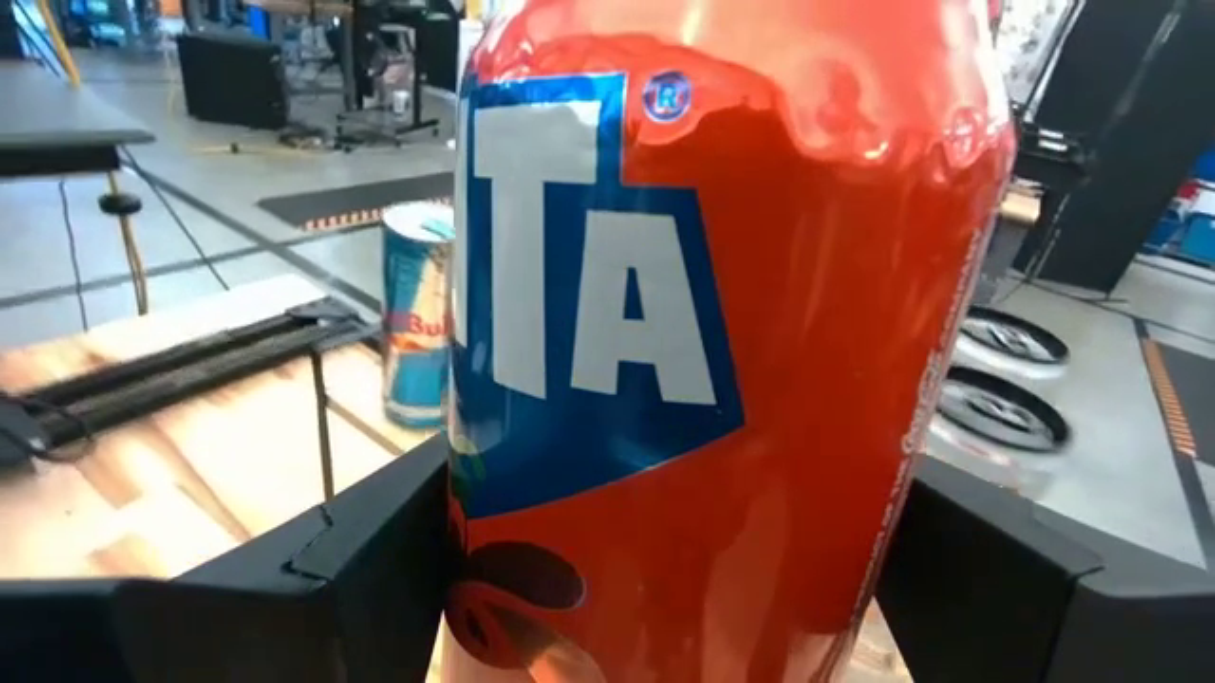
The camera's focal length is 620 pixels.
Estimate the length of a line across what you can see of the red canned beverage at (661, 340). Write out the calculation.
True size ≈ 5.6 cm
Edge pixels: (453, 337), (952, 345)
Size in pixels = √((952 - 453)² + (345 - 337)²) = 499 px
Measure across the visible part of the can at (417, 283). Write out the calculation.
True size ≈ 14.0 cm
Edge pixels: (417, 203), (417, 427)
Size in pixels = 427 - 203 = 224 px
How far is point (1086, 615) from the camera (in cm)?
5.7
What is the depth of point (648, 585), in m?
0.067
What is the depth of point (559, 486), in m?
0.067
